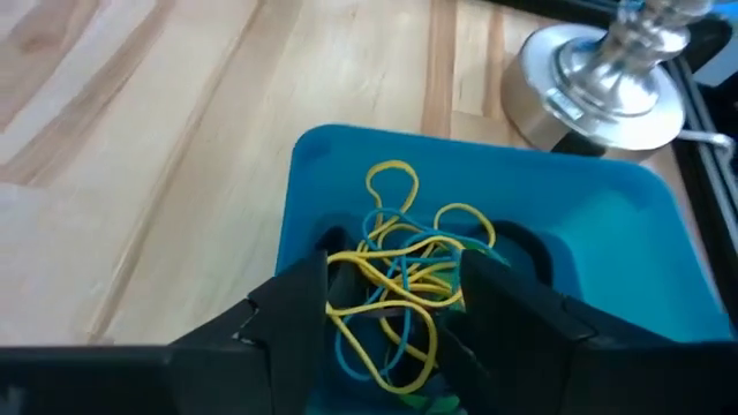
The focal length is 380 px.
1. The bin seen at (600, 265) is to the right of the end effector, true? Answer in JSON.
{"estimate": true}
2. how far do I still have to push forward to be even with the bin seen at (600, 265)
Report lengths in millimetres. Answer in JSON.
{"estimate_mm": 93}
